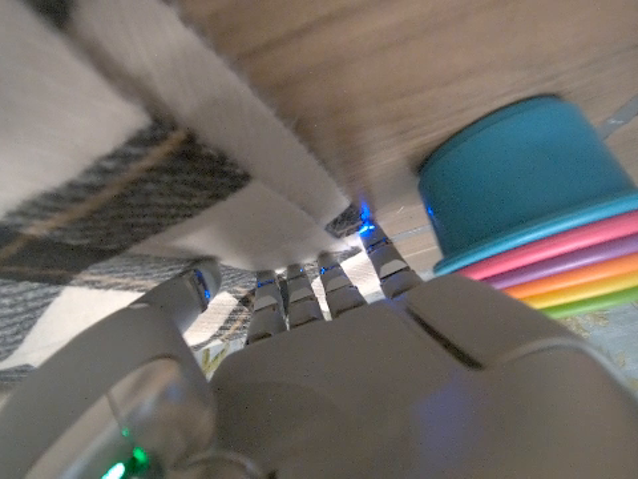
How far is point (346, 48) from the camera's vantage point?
7.3 cm

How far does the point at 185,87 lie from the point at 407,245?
257 mm

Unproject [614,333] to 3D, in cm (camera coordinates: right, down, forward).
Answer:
(40.7, 12.2, 48.0)

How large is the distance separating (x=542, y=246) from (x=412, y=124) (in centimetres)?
5.8

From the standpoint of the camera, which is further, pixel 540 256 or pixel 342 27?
pixel 540 256

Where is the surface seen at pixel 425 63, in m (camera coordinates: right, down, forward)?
(0.028, -0.044, 0.087)

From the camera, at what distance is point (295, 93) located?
0.078 metres

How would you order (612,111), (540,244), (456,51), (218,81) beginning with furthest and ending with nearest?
(612,111) > (540,244) > (456,51) > (218,81)

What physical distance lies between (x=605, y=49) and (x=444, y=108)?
0.053 metres

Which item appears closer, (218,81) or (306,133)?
(218,81)

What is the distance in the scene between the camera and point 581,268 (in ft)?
0.362

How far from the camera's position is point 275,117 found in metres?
0.082

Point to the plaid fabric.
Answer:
[3,173]

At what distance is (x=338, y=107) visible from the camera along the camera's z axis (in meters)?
0.089

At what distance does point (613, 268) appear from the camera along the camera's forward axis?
108mm

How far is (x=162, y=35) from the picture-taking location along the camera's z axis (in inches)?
2.07

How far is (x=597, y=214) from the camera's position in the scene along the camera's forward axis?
108mm
